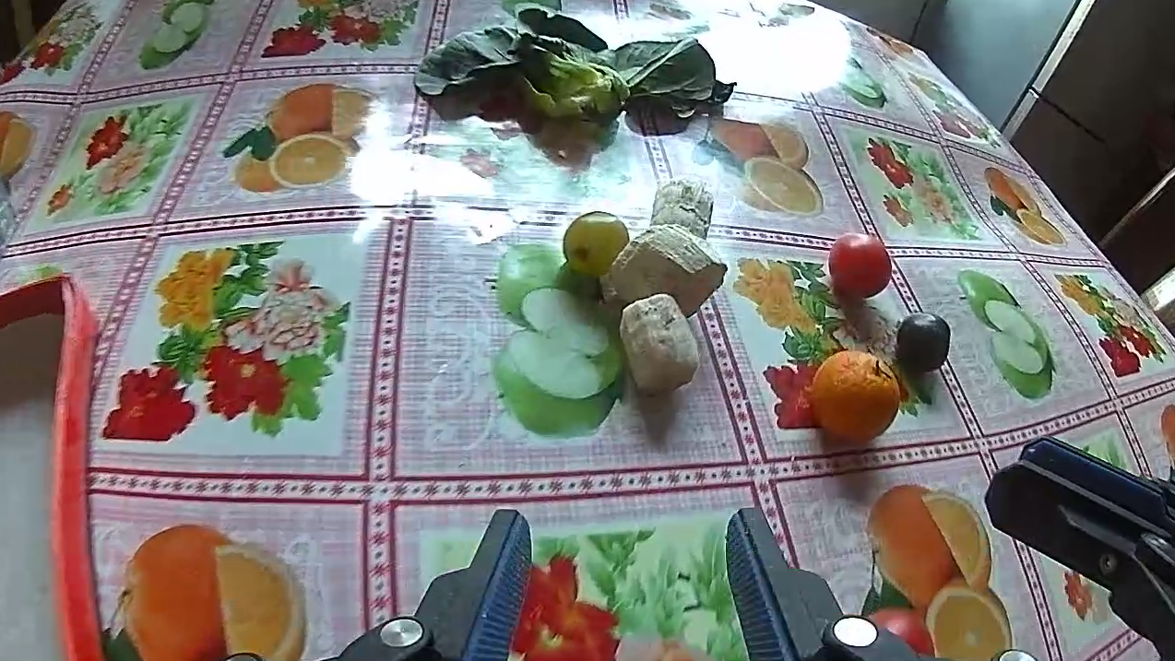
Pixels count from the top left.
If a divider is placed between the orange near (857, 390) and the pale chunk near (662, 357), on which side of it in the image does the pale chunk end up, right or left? left
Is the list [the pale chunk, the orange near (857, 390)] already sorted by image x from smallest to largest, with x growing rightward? yes
